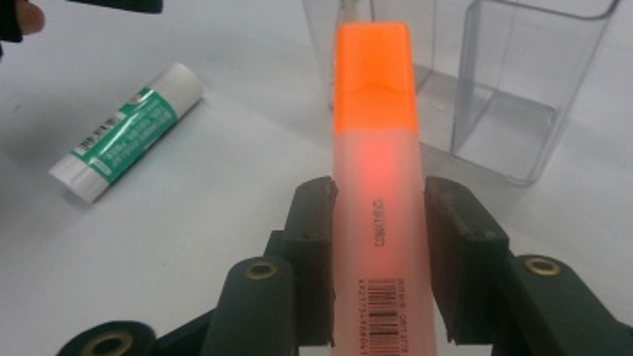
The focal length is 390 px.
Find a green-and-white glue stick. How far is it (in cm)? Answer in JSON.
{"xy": [128, 131], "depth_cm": 21.6}
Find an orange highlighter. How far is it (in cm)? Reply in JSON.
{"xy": [377, 213], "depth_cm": 8.9}
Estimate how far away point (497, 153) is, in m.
0.180
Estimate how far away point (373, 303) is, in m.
0.082
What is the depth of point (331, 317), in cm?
7.9
